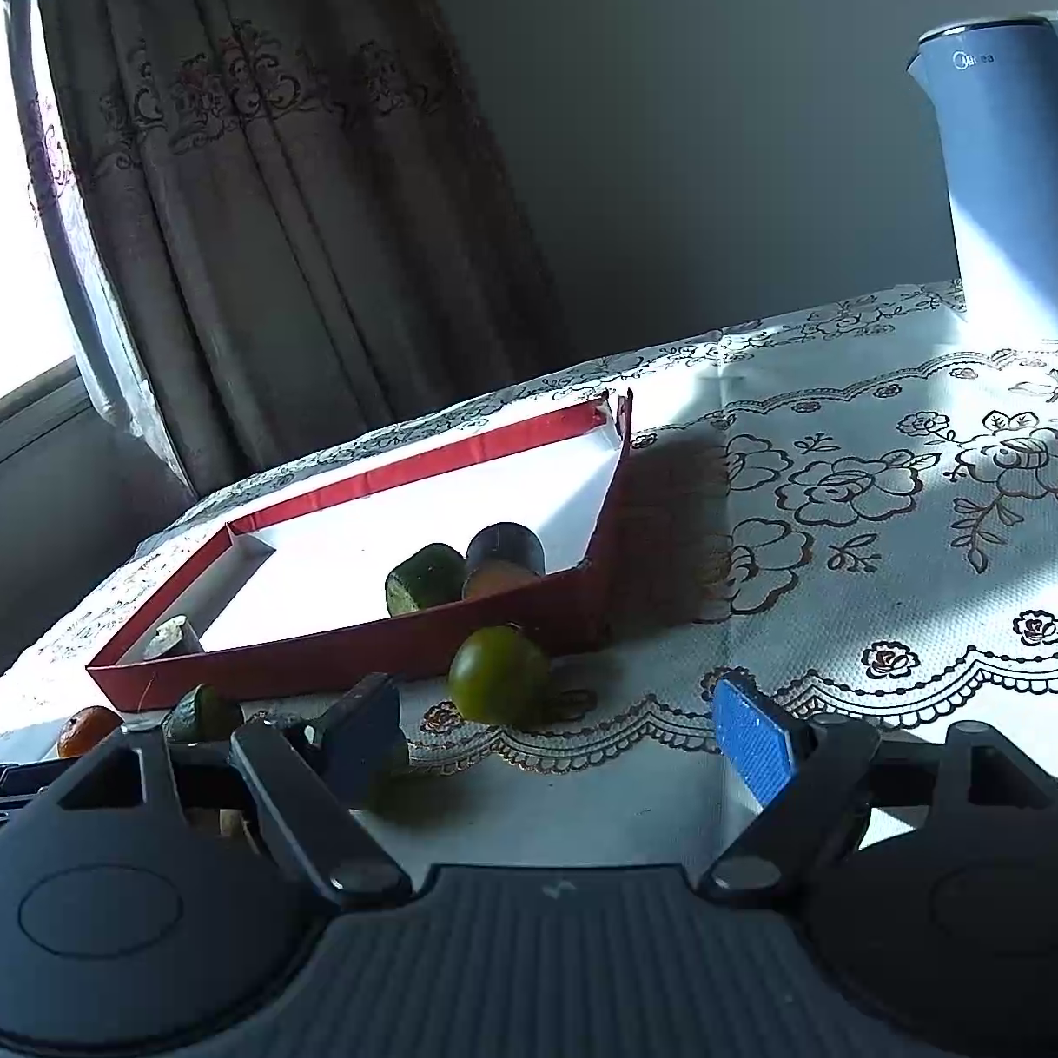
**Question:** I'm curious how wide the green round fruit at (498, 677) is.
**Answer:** Roughly 32 mm

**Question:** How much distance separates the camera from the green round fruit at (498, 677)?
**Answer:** Roughly 208 mm

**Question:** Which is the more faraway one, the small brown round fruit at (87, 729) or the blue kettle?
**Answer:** The blue kettle

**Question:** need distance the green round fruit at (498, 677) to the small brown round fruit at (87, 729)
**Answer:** Roughly 224 mm

